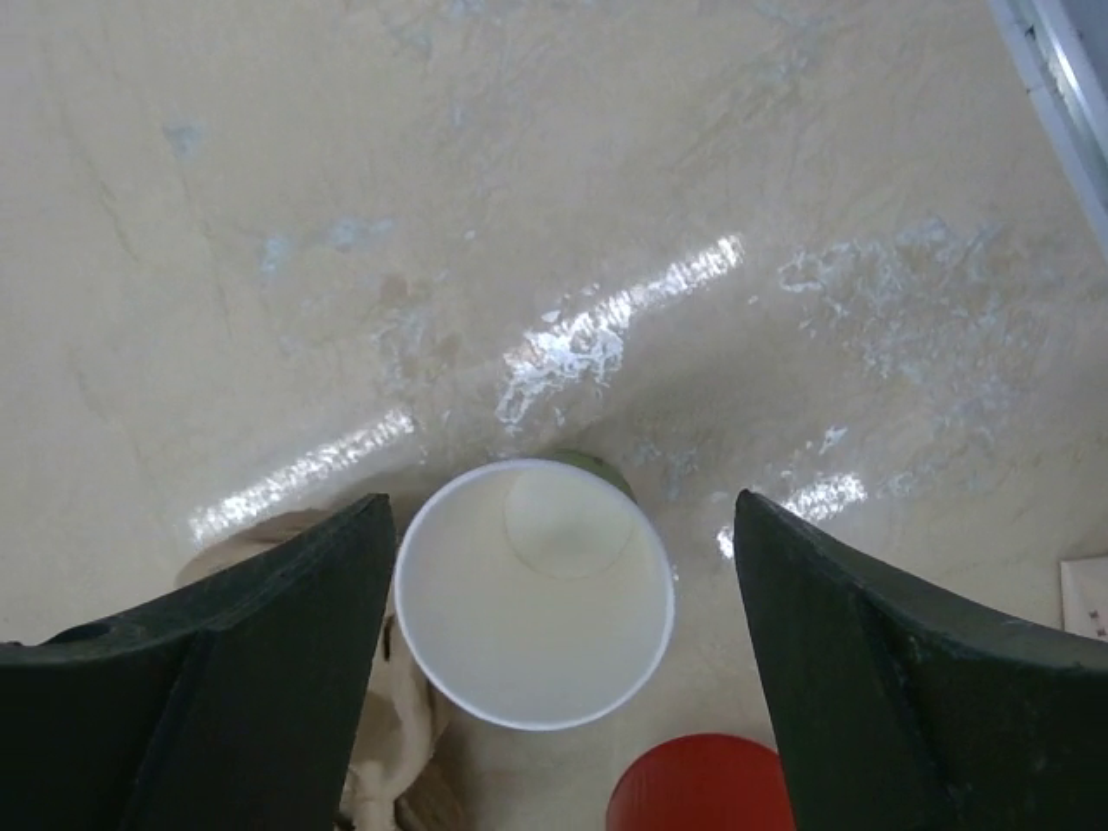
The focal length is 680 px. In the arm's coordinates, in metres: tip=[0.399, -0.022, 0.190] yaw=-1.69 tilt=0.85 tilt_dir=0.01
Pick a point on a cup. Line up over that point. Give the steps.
Cup: pixel (532, 589)
Where the gripper would land: (591, 477)
Gap right in the image: about -0.036 m
Gap up in the image: about -0.061 m
Image right, in the arm's axes = (cos(yaw), sin(yaw)) = (cos(-1.69), sin(-1.69)) = (-0.119, -0.993)
Image up, in the arm's axes = (-sin(yaw), cos(yaw)) = (0.993, -0.119)
Move = gap right * image right + gap up * image up = -0.036 * (-0.119, -0.993) + (-0.061) * (0.993, -0.119) = (-0.056, 0.043) m
Goal = tip + move = (0.399, -0.022) + (-0.056, 0.043) = (0.343, 0.021) m
Length of the move = sqrt((-0.056)^2 + 0.043^2) = 0.071 m
Already lined up (within 0.02 m)? 0.071 >= 0.02, so no
